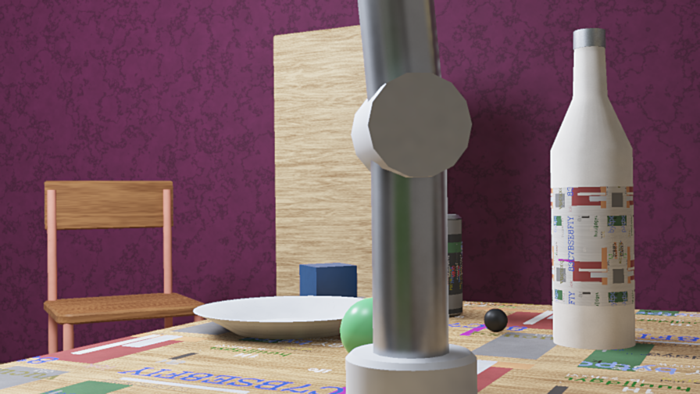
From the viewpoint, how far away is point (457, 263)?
3.177ft

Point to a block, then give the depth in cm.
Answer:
(328, 280), 103.0 cm

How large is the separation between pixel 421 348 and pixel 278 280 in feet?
7.329

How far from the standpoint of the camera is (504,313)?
0.849m

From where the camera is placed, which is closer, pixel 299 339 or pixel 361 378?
pixel 361 378

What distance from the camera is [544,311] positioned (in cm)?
100.9

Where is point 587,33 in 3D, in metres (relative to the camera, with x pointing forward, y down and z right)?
(0.774, -0.156, 0.227)

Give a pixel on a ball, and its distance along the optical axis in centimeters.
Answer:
(495, 320), 84.3 centimeters

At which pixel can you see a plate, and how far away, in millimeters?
(280, 313), 961 millimeters

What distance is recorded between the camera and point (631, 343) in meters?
0.759

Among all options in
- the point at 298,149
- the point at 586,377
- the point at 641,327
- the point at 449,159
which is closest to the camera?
the point at 449,159

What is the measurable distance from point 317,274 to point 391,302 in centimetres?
49.0

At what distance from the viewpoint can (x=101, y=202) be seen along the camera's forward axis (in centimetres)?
272.9

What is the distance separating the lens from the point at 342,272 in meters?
1.039

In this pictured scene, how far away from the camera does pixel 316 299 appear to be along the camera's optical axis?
98.6 cm

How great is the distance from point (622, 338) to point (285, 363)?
312 mm

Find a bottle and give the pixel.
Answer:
[592,213]

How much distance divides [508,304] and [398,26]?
2.066 ft

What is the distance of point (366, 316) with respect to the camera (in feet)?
2.199

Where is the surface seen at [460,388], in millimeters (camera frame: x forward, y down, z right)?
(527, 124, 72)

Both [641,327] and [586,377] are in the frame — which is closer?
[586,377]
